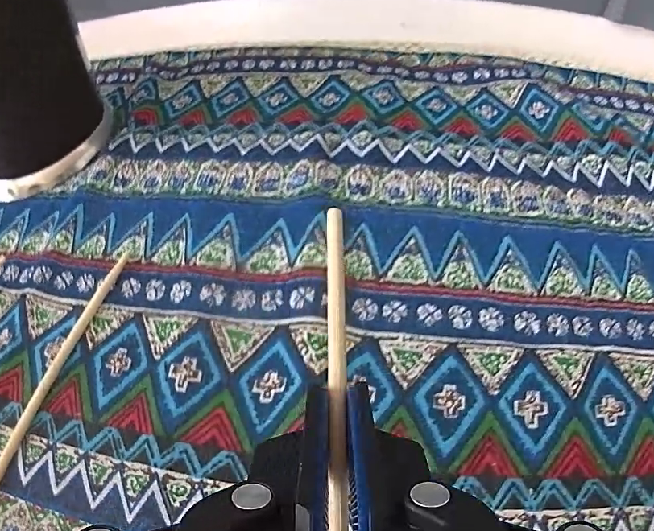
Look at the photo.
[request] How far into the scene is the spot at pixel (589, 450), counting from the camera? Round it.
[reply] 7 inches
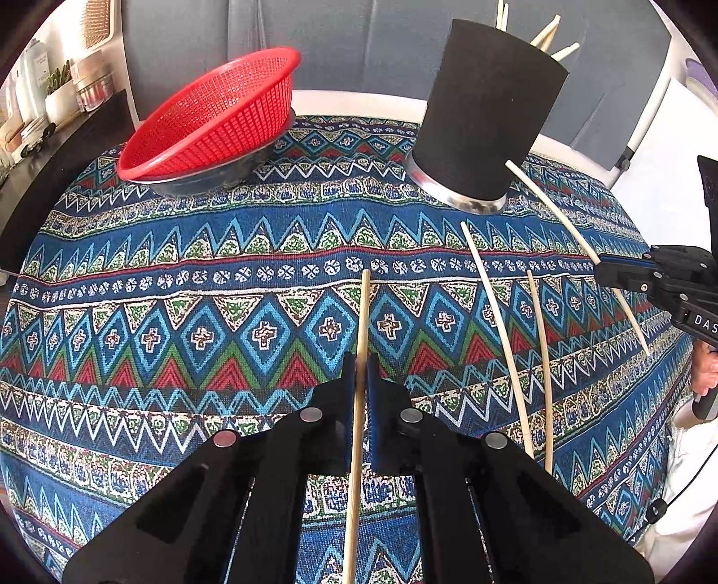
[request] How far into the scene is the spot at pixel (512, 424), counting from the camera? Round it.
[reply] 5 inches
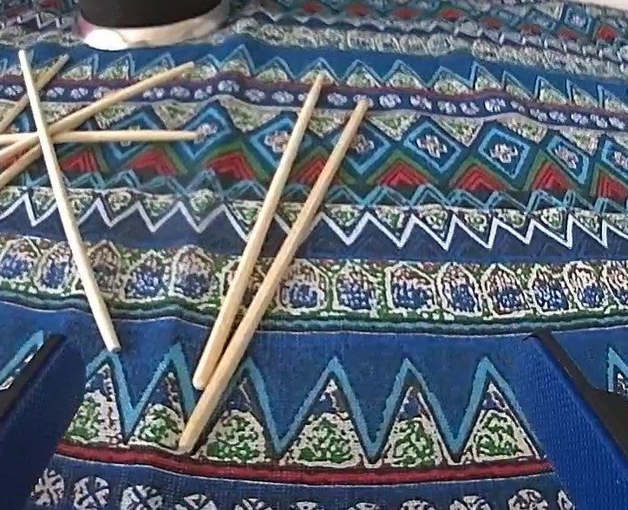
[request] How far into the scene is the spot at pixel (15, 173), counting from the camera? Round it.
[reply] 8 inches
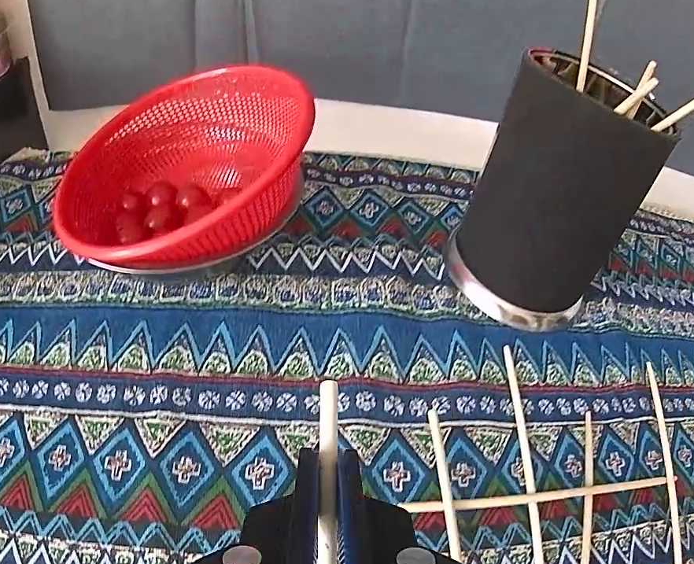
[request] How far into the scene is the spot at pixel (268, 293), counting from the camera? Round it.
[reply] 12 inches
